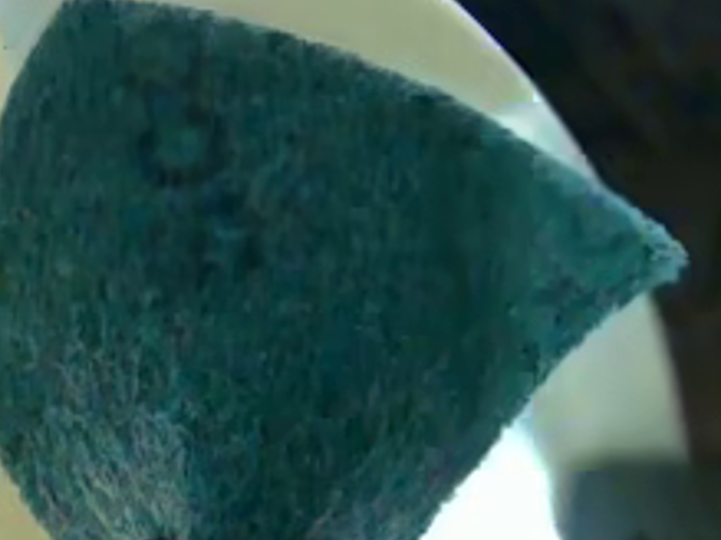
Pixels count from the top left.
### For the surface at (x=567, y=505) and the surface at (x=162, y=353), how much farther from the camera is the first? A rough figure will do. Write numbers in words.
eighty-one millimetres

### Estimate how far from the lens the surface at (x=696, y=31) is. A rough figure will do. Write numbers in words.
one hundred eighty-nine millimetres

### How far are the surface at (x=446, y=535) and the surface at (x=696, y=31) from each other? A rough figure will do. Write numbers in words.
ninety-five millimetres

